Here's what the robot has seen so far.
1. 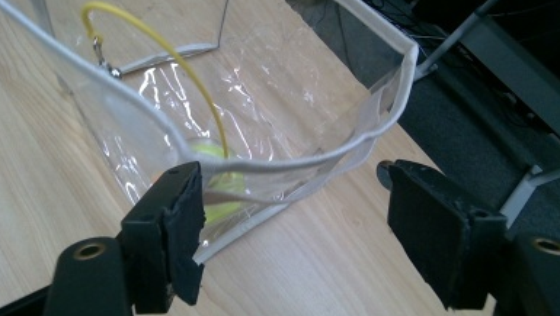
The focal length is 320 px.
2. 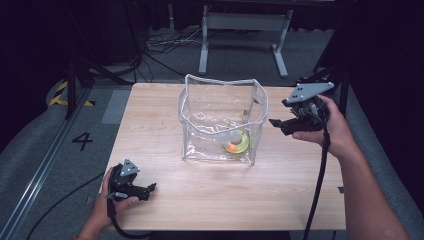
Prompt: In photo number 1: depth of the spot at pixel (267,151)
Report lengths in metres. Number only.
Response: 0.40

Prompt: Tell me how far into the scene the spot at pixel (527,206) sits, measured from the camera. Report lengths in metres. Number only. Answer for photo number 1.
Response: 1.50

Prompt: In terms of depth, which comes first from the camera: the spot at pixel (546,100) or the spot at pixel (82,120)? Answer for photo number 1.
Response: spot at pixel (82,120)

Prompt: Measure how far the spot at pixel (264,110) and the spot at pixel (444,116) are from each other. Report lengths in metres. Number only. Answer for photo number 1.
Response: 1.46

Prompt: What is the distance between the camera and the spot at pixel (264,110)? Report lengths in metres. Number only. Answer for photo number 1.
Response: 0.42

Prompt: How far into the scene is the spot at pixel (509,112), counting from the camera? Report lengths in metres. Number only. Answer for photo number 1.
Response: 1.80

